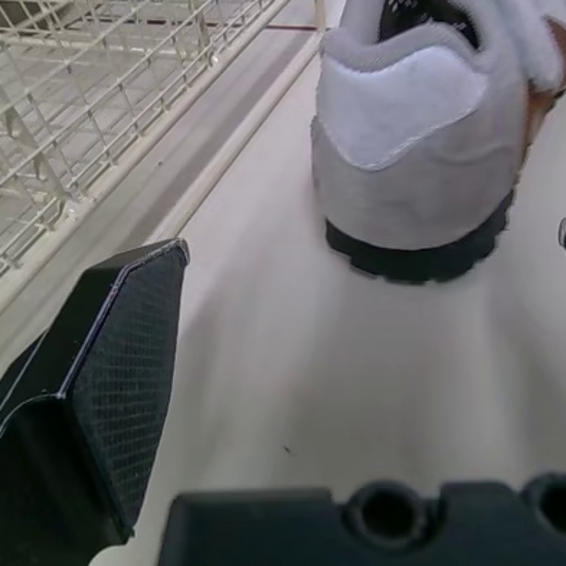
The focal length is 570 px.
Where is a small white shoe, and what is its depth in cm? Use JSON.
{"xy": [451, 164], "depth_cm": 14.4}
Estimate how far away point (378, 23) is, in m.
0.147
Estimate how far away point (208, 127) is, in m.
0.239
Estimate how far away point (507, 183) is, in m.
0.156
